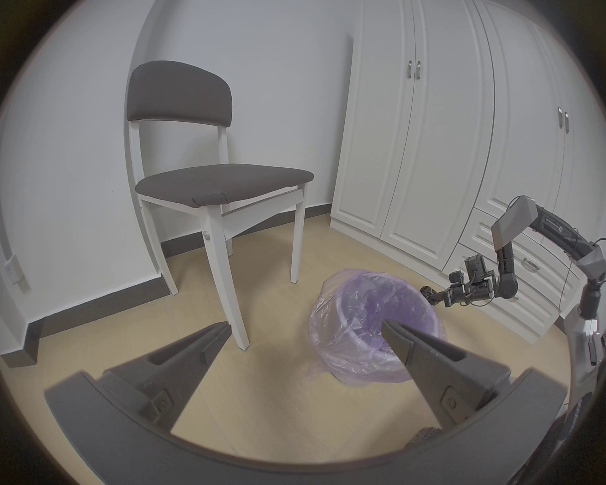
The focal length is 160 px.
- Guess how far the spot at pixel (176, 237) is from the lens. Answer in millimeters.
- About 702 mm from the camera.
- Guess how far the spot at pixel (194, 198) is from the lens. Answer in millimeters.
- About 178 mm from the camera.
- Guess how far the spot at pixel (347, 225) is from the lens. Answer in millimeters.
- About 1092 mm from the camera.
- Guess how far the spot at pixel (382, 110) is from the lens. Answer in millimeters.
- About 662 mm from the camera.
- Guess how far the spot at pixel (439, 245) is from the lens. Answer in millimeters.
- About 673 mm from the camera.
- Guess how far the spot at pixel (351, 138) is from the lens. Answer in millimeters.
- About 852 mm from the camera.
